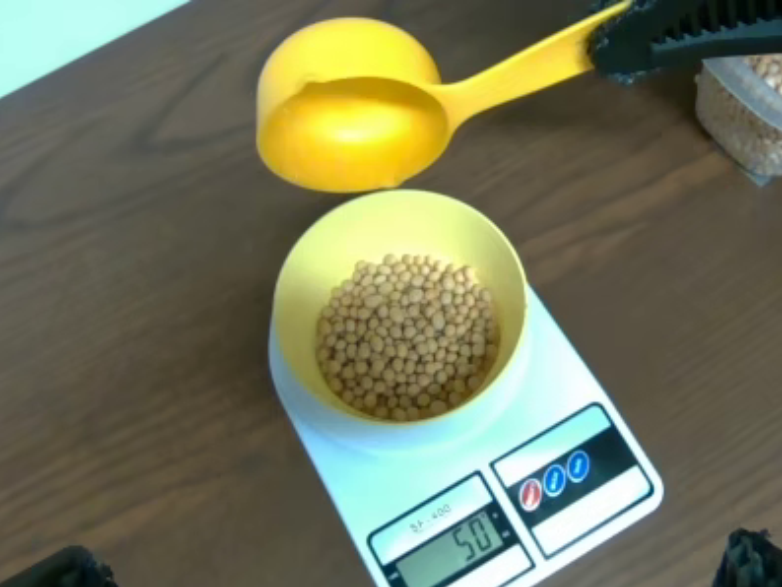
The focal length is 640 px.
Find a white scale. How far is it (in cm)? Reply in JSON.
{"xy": [477, 509], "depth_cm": 32.6}
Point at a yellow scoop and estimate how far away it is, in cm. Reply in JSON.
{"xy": [359, 111], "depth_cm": 21.1}
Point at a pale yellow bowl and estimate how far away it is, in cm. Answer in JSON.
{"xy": [398, 223], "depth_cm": 33.4}
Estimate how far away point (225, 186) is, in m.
0.431
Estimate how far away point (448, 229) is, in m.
0.329
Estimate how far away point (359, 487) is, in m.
0.332
